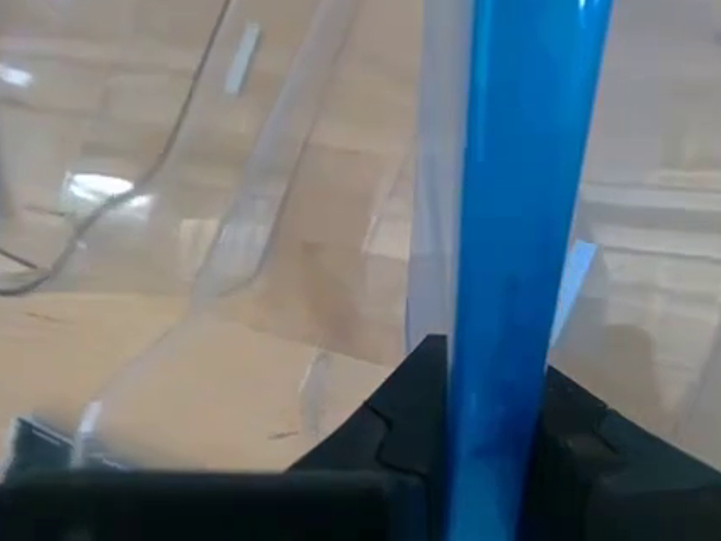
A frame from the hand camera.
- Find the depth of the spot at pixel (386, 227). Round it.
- 0.26 meters
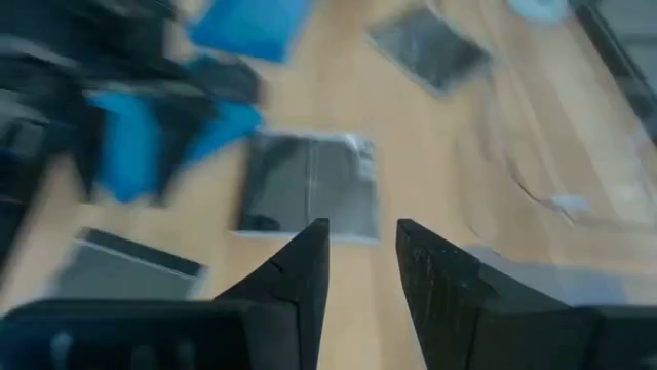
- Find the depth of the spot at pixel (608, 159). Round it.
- 0.42 meters
